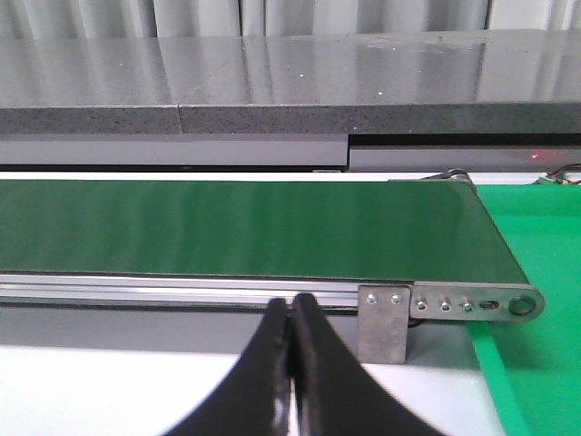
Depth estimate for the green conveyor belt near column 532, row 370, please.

The depth is 12.1 inches.

